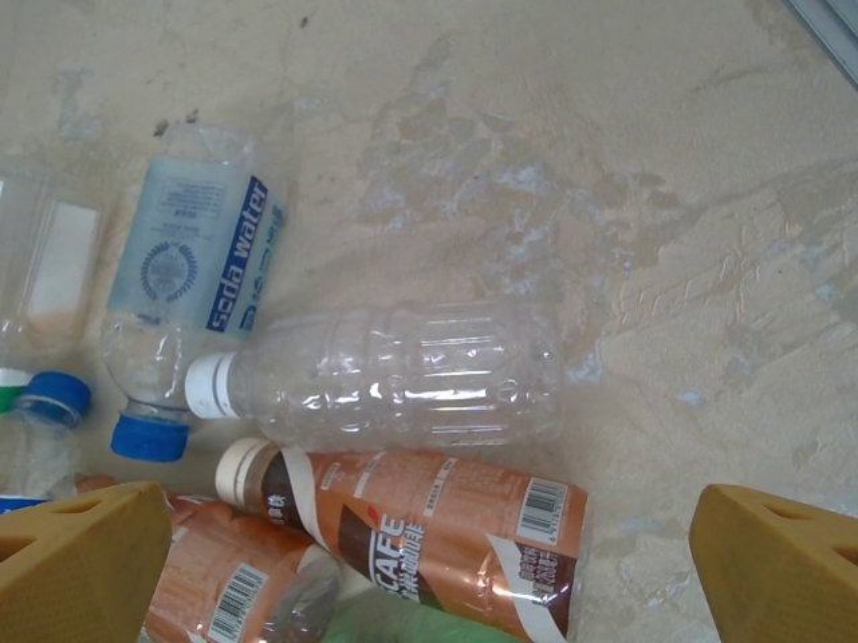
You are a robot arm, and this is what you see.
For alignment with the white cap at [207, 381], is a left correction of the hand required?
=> yes
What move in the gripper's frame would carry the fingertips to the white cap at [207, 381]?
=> left: 9.9 cm, down: 5.8 cm, forward: 12.6 cm
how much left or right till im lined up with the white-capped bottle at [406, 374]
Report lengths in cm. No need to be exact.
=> 1 centimetre to the left
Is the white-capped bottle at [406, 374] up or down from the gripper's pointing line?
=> down
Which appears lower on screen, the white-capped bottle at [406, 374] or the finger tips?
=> the finger tips
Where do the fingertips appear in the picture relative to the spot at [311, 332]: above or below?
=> below
